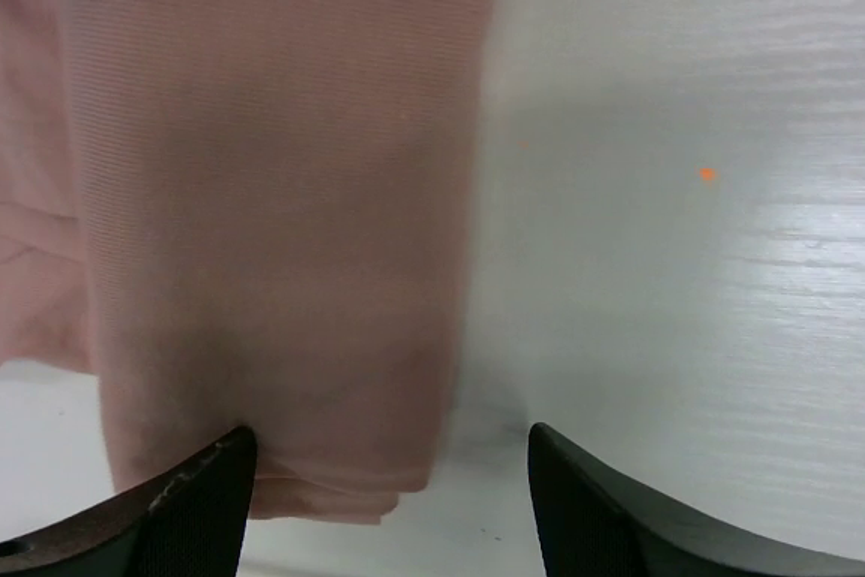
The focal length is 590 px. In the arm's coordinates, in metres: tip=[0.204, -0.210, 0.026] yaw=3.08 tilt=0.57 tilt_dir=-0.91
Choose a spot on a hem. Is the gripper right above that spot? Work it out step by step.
Hem: pixel (332, 484)
Spot straight below the gripper: (392, 428)
Gap right in the picture ≈ -0.015 m
Gap up in the picture ≈ -0.018 m
Picture right, in the arm's axes = (cos(yaw), sin(yaw)) = (cos(3.08), sin(3.08)) = (-0.998, 0.062)
Picture up, in the arm's axes = (-sin(yaw), cos(yaw)) = (-0.062, -0.998)
Move = gap right × picture right + gap up × picture up = -0.015 × (-0.998, 0.062) + (-0.018) × (-0.062, -0.998) = (0.016, 0.017) m
New position = tip + move = (0.204, -0.210) + (0.016, 0.017) = (0.220, -0.193) m
Length of the move = √(0.016² + 0.017²) = 0.023 m
Lined up (within 0.02 m)? 0.023 ≥ 0.02, so no
